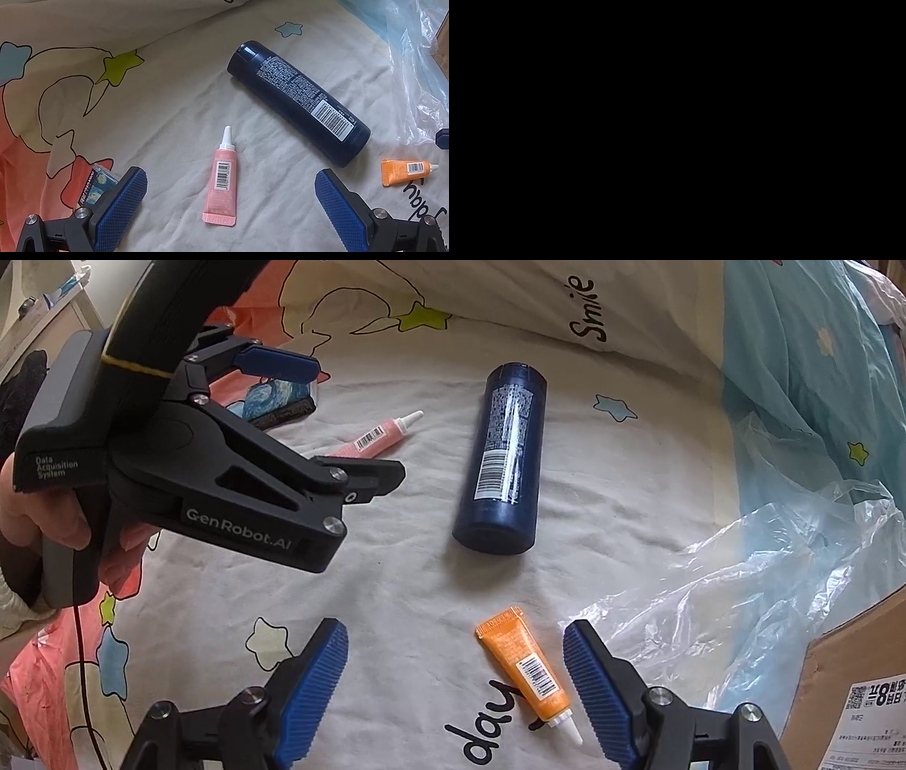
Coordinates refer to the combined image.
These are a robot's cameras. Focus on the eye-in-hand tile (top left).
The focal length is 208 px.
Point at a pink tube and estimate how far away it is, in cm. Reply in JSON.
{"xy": [222, 185], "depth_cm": 14.4}
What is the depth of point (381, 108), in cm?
16.5
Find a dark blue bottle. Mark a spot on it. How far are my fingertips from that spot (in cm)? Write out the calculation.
Where the fingertips would meet: at (230, 164), depth ~ 13.1 cm
Dark blue bottle: at (297, 101), depth ~ 15.2 cm
Ahead = object depth - fingertip depth = 15.2 - 13.1 = 2.1 cm
Right of the fingertips ~ 5.1 cm
Down from the fingertips ~ -4.2 cm
Distance = sqrt(ahead**2 + right**2 + down**2) = sqrt(2.1**2 + 5.1**2 + (-4.2)**2) = 6.9 cm
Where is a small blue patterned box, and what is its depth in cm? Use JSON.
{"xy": [92, 187], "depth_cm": 13.6}
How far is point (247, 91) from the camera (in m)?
0.189
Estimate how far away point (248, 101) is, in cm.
18.4
